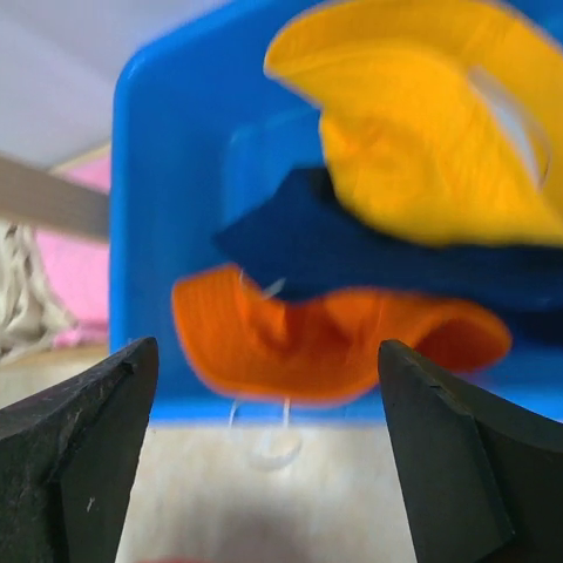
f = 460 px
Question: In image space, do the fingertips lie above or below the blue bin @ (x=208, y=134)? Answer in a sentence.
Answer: The fingertips appear below the blue bin @ (x=208, y=134) in the picture.

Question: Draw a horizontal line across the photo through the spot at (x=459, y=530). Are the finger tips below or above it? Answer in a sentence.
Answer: The finger tips appear above the spot at (x=459, y=530) in the photo.

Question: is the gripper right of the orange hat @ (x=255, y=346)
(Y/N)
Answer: Y

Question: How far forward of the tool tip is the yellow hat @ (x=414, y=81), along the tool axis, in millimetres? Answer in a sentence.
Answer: Moving straight along its axis, the tool tip reaches the level of the yellow hat @ (x=414, y=81) after 197 millimetres.

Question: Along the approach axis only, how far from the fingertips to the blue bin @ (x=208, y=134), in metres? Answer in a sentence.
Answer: For the fingertips to be even with the blue bin @ (x=208, y=134), the arm must advance 0.329 metres.

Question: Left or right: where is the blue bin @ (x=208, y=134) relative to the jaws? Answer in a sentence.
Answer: The blue bin @ (x=208, y=134) lies to the gripper's left.

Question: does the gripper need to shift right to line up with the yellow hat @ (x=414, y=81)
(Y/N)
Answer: Y

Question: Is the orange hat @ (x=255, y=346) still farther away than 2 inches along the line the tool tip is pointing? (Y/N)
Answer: Y

